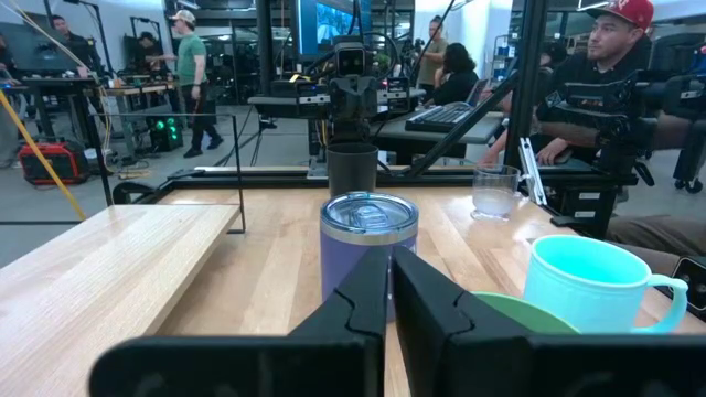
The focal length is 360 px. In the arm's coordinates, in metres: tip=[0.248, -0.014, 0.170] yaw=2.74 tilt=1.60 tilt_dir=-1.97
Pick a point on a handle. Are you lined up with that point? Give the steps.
Handle: at (670, 321)
Going straight down, the gripper lands: below the picture
Error right in the picture ~ 0.254 m
Error up in the picture ~ 0.154 m
Picture right, in the arm's axes = (cos(yaw), sin(yaw)) = (cos(2.74), sin(2.74)) = (-0.920, 0.391)
Picture up, in the arm's axes = (-sin(yaw), cos(yaw)) = (-0.391, -0.920)
Move = error right * picture right + error up * picture up = 0.254 * (-0.920, 0.391) + 0.154 * (-0.391, -0.920) = (-0.294, -0.042) m
Goal = tip + move = (0.248, -0.014) + (-0.294, -0.042) = (-0.046, -0.056) m
Length of the move = sqrt((-0.294)**2 + (-0.042)**2) = 0.297 m
Lined up (within 0.02 m)? 0.297 >= 0.02, so no
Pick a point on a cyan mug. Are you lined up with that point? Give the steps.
Cyan mug: at (585, 280)
Going straight down, the gripper lands: below the picture
Error right in the picture ~ 0.161 m
Error up in the picture ~ 0.137 m
Picture right, in the arm's axes = (cos(yaw), sin(yaw)) = (cos(2.74), sin(2.74)) = (-0.920, 0.391)
Picture up, in the arm's axes = (-sin(yaw), cos(yaw)) = (-0.391, -0.920)
Move = error right * picture right + error up * picture up = 0.161 * (-0.920, 0.391) + 0.137 * (-0.391, -0.920) = (-0.202, -0.063) m
Goal = tip + move = (0.248, -0.014) + (-0.202, -0.063) = (0.046, -0.077) m
Length of the move = sqrt((-0.202)**2 + (-0.063)**2) = 0.212 m
Lined up (within 0.02 m)? 0.212 >= 0.02, so no
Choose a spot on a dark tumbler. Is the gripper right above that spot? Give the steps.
Dark tumbler: at (351, 156)
Going straight down, the gripper lands: below the picture
Error right in the picture ~ -0.017 m
Error up in the picture ~ 0.378 m
Picture right, in the arm's axes = (cos(yaw), sin(yaw)) = (cos(2.74), sin(2.74)) = (-0.920, 0.391)
Picture up, in the arm's axes = (-sin(yaw), cos(yaw)) = (-0.391, -0.920)
Move = error right * picture right + error up * picture up = -0.017 * (-0.920, 0.391) + 0.378 * (-0.391, -0.920) = (-0.132, -0.354) m
Goal = tip + move = (0.248, -0.014) + (-0.132, -0.354) = (0.116, -0.368) m
Length of the move = sqrt((-0.132)**2 + (-0.354)**2) = 0.378 m
Lined up (within 0.02 m)? 0.378 >= 0.02, so no
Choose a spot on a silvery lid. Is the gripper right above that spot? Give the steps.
Silvery lid: at (361, 213)
Going straight down, the gripper lands: below the picture
Error right in the picture ~ -0.006 m
Error up in the picture ~ 0.243 m
Picture right, in the arm's axes = (cos(yaw), sin(yaw)) = (cos(2.74), sin(2.74)) = (-0.920, 0.391)
Picture up, in the arm's axes = (-sin(yaw), cos(yaw)) = (-0.391, -0.920)
Move = error right * picture right + error up * picture up = -0.006 * (-0.920, 0.391) + 0.243 * (-0.391, -0.920) = (-0.089, -0.226) m
Goal = tip + move = (0.248, -0.014) + (-0.089, -0.226) = (0.159, -0.240) m
Length of the move = sqrt((-0.089)**2 + (-0.226)**2) = 0.243 m
Lined up (within 0.02 m)? 0.243 >= 0.02, so no
